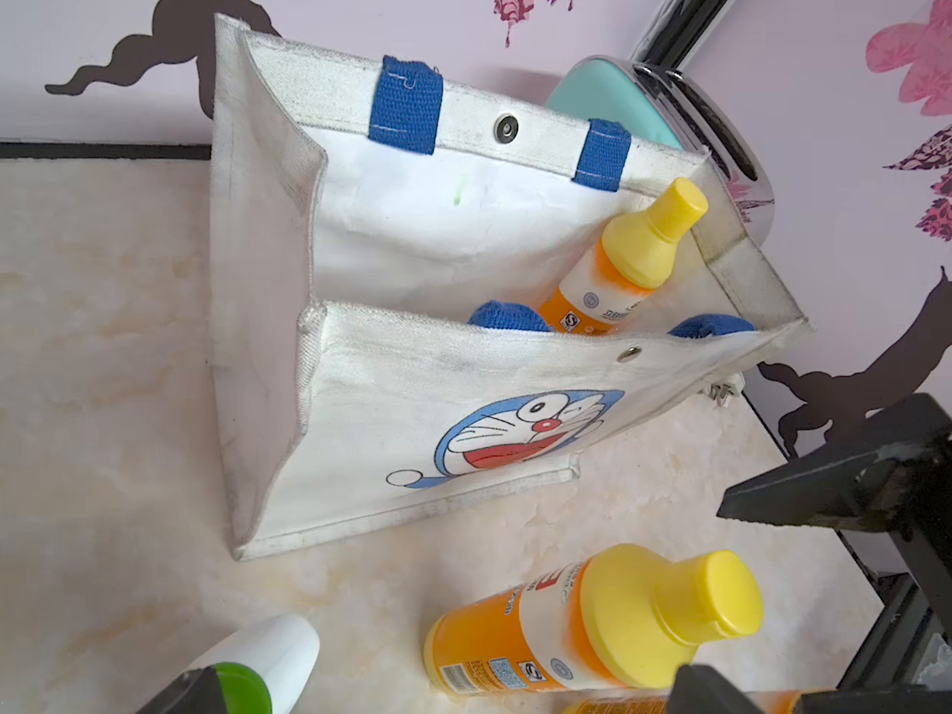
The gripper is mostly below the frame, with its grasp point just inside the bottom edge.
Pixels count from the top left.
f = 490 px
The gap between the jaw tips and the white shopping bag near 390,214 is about 25.6 cm.
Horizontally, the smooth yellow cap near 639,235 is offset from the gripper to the right.
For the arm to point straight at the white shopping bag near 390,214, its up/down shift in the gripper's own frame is 5.9 cm up.
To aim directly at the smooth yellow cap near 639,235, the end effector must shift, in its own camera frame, up.
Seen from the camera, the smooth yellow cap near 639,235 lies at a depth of 32.2 cm.
